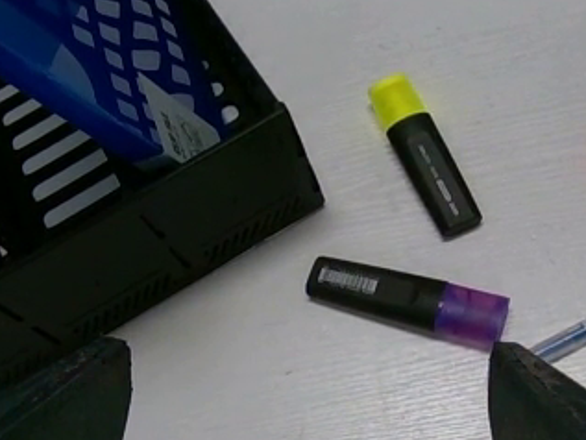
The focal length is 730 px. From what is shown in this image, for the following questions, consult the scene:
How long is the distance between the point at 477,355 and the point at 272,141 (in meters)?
0.148

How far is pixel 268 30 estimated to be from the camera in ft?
1.632

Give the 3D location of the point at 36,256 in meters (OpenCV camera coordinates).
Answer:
(-0.118, 0.017, 0.341)

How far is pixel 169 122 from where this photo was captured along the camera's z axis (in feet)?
1.207

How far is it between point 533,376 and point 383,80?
0.339 meters

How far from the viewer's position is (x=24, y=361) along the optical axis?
0.398m

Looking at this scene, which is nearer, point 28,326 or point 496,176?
point 28,326

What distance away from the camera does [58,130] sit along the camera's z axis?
501mm

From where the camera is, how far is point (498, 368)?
0.439ft

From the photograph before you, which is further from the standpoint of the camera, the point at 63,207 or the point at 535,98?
the point at 63,207

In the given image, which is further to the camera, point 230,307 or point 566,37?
point 566,37

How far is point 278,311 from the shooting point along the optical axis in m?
0.398

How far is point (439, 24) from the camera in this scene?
1.523 ft

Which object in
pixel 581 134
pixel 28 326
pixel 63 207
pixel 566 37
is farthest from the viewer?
pixel 63 207

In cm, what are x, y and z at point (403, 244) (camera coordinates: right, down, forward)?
(6.1, 1.4, 39.9)

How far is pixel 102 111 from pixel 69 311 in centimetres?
12.2

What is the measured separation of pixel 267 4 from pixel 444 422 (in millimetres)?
308

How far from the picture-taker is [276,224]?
0.414m

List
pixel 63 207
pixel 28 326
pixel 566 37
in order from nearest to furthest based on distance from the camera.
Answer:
1. pixel 28 326
2. pixel 566 37
3. pixel 63 207

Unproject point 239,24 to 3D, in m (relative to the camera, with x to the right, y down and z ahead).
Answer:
(-0.036, -0.132, 0.506)

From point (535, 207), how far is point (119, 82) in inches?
8.79

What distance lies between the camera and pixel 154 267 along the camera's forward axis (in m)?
0.389

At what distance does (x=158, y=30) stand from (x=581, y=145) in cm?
26.9
